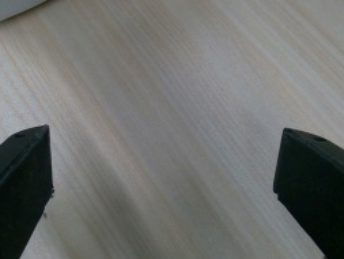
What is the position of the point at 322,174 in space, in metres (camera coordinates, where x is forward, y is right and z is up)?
(0.084, 0.040, -0.012)

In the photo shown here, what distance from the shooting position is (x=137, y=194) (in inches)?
5.14

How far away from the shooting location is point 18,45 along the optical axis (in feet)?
0.45

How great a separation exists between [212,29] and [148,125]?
0.06 m

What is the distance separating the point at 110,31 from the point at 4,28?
0.05m

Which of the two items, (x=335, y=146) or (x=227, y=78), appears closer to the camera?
(x=335, y=146)

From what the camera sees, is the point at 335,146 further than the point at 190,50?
No

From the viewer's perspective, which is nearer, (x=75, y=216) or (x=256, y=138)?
(x=75, y=216)

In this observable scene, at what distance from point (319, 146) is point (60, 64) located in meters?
0.11

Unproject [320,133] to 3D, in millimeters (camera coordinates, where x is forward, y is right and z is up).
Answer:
(153, 71, -1)

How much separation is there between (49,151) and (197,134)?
72 mm

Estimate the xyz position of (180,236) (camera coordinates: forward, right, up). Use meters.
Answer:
(0.130, 0.003, -0.046)

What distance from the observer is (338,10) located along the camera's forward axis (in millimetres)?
172

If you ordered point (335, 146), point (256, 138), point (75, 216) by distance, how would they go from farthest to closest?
point (256, 138) > point (75, 216) > point (335, 146)

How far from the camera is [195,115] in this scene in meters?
0.14

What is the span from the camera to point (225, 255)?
132mm

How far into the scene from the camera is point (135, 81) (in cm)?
14.2

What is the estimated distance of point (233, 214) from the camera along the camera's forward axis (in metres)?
0.14

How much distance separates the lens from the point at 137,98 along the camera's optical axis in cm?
14.0

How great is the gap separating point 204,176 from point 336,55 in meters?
0.10

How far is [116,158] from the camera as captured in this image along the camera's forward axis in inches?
5.21

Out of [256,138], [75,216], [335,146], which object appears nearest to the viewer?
[335,146]

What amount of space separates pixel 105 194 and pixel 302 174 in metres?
0.08
